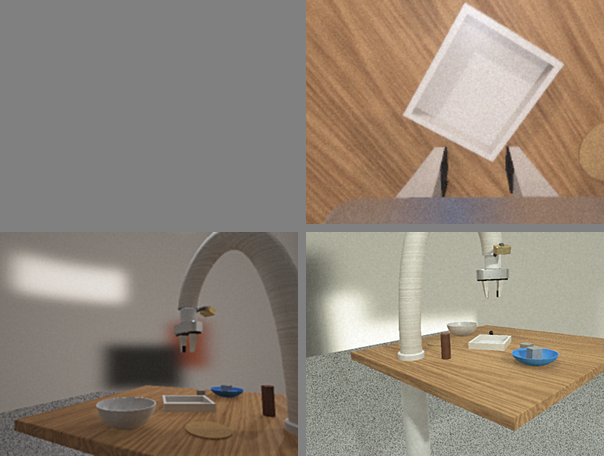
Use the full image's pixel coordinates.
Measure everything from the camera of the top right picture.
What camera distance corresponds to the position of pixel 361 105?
37.0 cm

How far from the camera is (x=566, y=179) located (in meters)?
0.395

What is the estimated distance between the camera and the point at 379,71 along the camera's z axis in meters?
0.348

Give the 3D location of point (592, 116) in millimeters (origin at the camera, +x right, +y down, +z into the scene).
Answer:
(186, 5, 350)

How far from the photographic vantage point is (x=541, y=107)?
0.351m

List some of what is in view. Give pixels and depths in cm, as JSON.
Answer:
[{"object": "tray", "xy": [481, 84], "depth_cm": 34.1}]

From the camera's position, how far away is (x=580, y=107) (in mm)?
346

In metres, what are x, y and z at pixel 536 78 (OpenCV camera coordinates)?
(0.105, -0.044, 0.331)

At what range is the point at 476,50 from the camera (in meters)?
0.322

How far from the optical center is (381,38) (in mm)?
329

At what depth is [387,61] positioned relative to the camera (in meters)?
0.341
